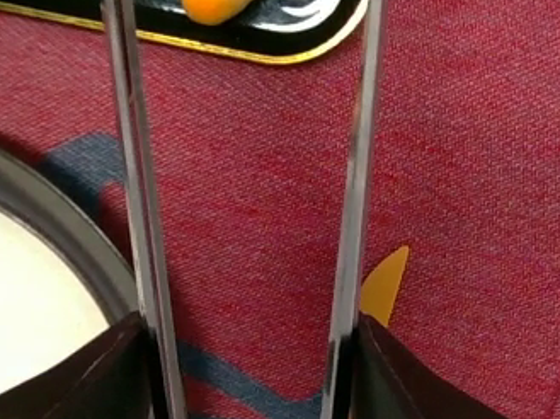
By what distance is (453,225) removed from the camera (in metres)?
0.239

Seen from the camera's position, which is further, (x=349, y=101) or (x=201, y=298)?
(x=201, y=298)

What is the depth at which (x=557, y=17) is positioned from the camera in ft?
0.729

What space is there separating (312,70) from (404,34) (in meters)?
0.033

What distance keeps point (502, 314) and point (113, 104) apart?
161mm

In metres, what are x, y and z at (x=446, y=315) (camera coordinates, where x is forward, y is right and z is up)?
(0.246, 0.062, -0.040)

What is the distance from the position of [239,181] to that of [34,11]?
92 mm

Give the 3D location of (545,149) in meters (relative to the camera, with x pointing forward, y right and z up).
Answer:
(0.230, 0.091, 0.021)

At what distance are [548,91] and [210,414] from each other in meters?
0.176

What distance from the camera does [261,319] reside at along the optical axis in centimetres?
25.4

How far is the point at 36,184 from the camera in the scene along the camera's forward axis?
0.738 ft

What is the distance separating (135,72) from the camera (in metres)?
0.237

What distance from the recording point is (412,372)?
0.105 meters

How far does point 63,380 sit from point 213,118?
15.0 centimetres

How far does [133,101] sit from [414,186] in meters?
0.104

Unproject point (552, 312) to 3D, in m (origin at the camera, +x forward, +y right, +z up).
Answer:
(0.241, 0.100, -0.038)

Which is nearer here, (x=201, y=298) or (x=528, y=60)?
(x=528, y=60)

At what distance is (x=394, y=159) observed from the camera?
236mm

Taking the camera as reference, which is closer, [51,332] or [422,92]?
[422,92]

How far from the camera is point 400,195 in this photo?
23.8 centimetres

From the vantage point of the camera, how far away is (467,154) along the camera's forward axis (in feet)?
0.764
